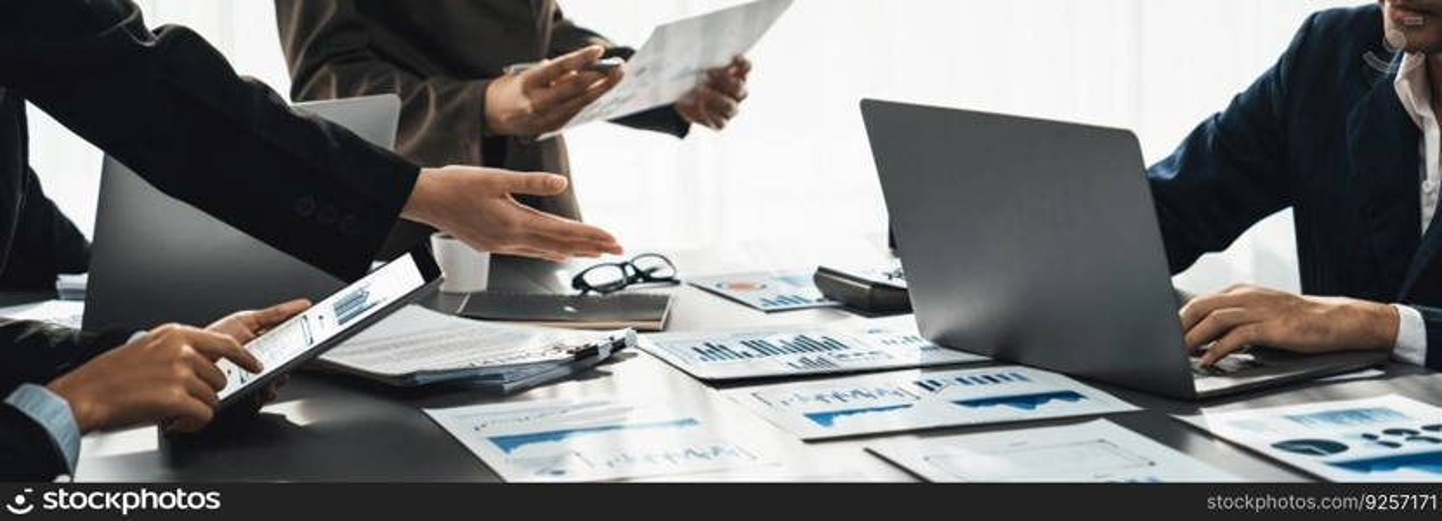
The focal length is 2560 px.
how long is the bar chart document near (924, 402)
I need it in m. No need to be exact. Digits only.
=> 0.3
